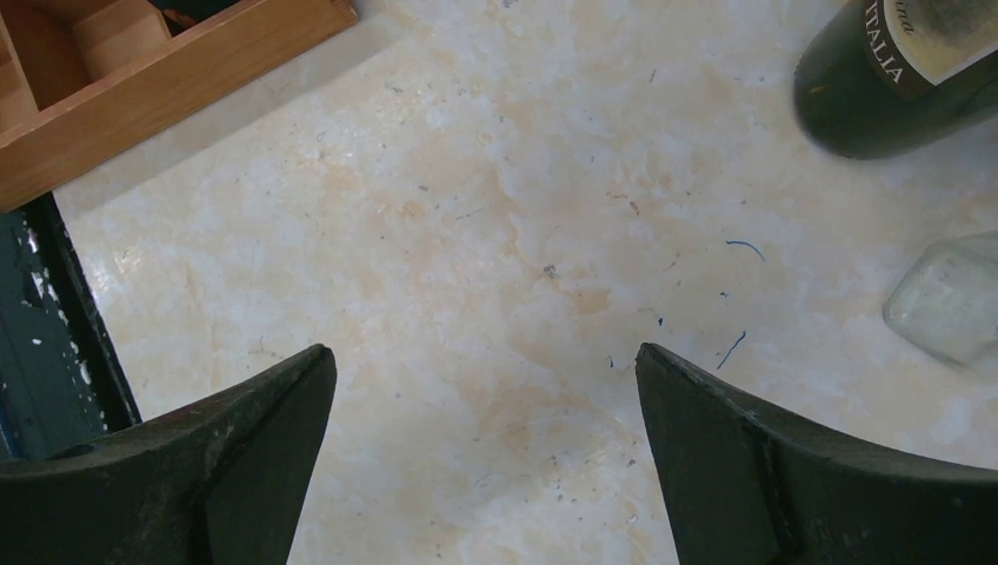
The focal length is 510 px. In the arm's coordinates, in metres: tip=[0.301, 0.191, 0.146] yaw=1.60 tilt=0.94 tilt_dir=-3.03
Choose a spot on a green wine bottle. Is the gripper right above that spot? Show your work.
Green wine bottle: pixel (896, 79)
Where the gripper would land: (516, 339)
Error right in the image ≈ 0.148 m
Error up in the image ≈ 0.101 m
Image right, in the arm's axes = (cos(yaw), sin(yaw)) = (cos(1.60), sin(1.60)) = (-0.029, 1.000)
Image up, in the arm's axes = (-sin(yaw), cos(yaw)) = (-1.000, -0.029)
Move = error right · image right + error up · image up = 0.148 · (-0.029, 1.000) + 0.101 · (-1.000, -0.029) = (-0.105, 0.145) m
Goal = tip + move = (0.301, 0.191) + (-0.105, 0.145) = (0.196, 0.336) m
Distance to move = √((-0.105)² + 0.145²) = 0.179 m
Lined up (within 0.02 m)? 0.179 ≥ 0.02, so no
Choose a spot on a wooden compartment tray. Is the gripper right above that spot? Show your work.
Wooden compartment tray: pixel (105, 79)
Where the gripper would land: (516, 339)
Error right in the image ≈ -0.212 m
Error up in the image ≈ 0.134 m
Image right, in the arm's axes = (cos(yaw), sin(yaw)) = (cos(1.60), sin(1.60)) = (-0.029, 1.000)
Image up, in the arm's axes = (-sin(yaw), cos(yaw)) = (-1.000, -0.029)
Move = error right · image right + error up · image up = -0.212 · (-0.029, 1.000) + 0.134 · (-1.000, -0.029) = (-0.128, -0.216) m
Goal = tip + move = (0.301, 0.191) + (-0.128, -0.216) = (0.173, -0.025) m
Distance to move = √((-0.128)² + (-0.216)²) = 0.251 m
Lined up (within 0.02 m)? 0.251 ≥ 0.02, so no
